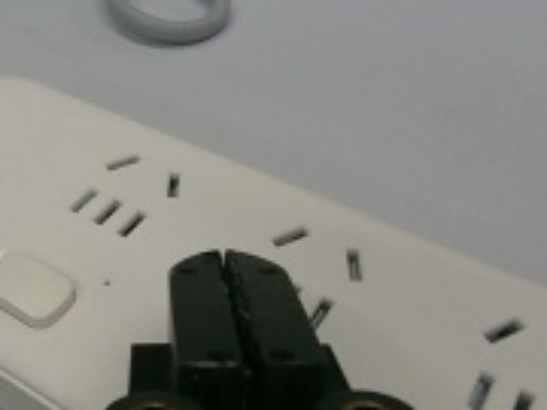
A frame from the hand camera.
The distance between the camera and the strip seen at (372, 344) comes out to 11.6 cm.
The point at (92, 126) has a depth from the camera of 15.4 cm.
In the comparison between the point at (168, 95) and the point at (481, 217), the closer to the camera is the point at (481, 217).
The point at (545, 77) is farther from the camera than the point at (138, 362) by 14.9 cm.
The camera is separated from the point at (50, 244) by 12.5 cm.
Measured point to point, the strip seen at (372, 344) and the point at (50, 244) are 6.4 cm apart.
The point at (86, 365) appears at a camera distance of 10.7 cm.
